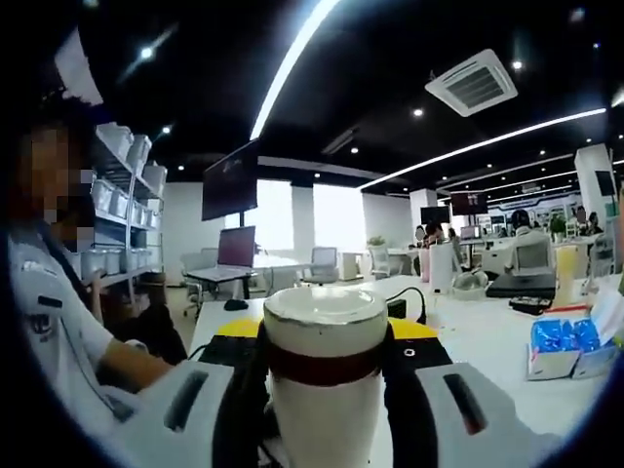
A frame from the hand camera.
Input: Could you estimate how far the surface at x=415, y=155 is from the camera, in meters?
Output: 4.19
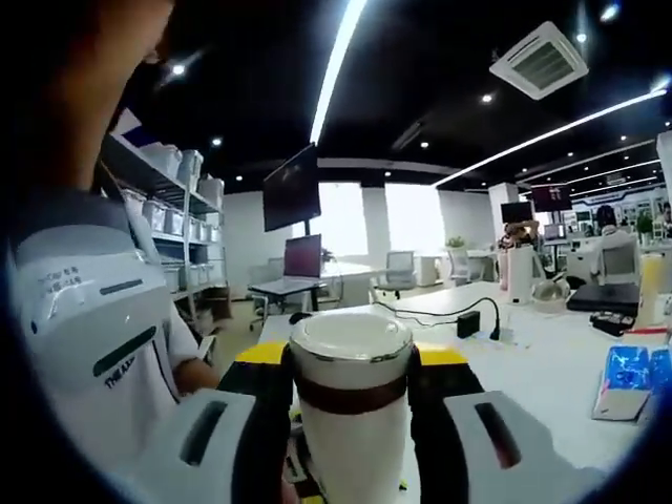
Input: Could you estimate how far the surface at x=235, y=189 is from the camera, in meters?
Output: 4.51
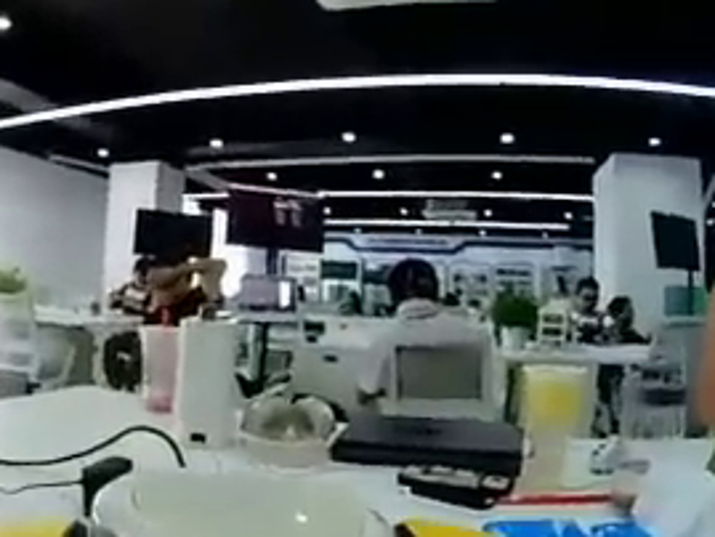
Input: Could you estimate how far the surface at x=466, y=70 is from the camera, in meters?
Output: 4.24
